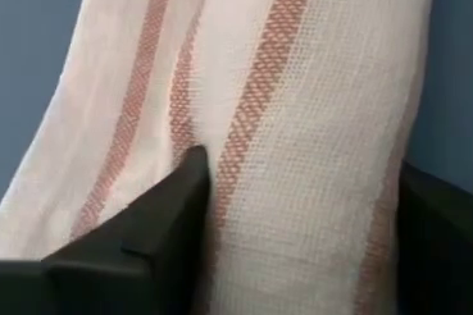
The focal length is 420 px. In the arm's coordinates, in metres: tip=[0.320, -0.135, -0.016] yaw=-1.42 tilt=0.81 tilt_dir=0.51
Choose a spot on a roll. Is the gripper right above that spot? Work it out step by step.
Roll: pixel (304, 185)
Spot straight below the gripper: (288, 178)
Error right in the picture ≈ 0.010 m
Error up in the picture ≈ -0.008 m
Picture right, in the arm's axes = (cos(yaw), sin(yaw)) = (cos(-1.42), sin(-1.42)) = (0.150, -0.989)
Picture up, in the arm's axes = (-sin(yaw), cos(yaw)) = (0.989, 0.150)
Move = error right × picture right + error up × picture up = 0.010 × (0.150, -0.989) + (-0.008) × (0.989, 0.150) = (-0.006, -0.011) m
Target = tip + move = (0.320, -0.135) + (-0.006, -0.011) = (0.314, -0.146) m
Distance to move = √((-0.006)² + (-0.011)²) = 0.013 m
Lined up (within 0.02 m)? 0.013 < 0.02, so yes
